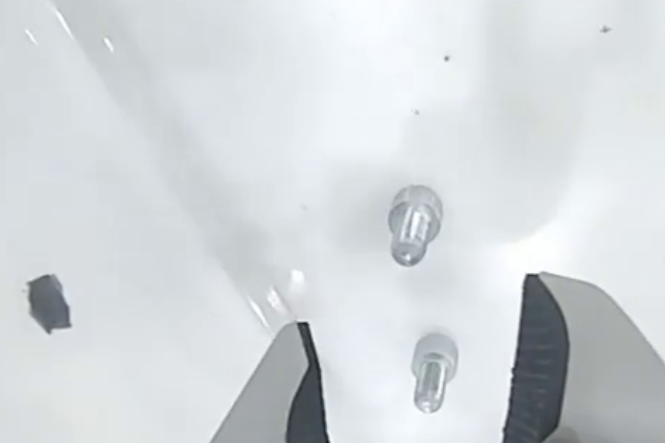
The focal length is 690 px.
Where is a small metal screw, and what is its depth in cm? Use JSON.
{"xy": [418, 215], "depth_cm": 16.9}
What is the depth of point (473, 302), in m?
0.19
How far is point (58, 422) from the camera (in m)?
0.23
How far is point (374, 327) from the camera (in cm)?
19.7
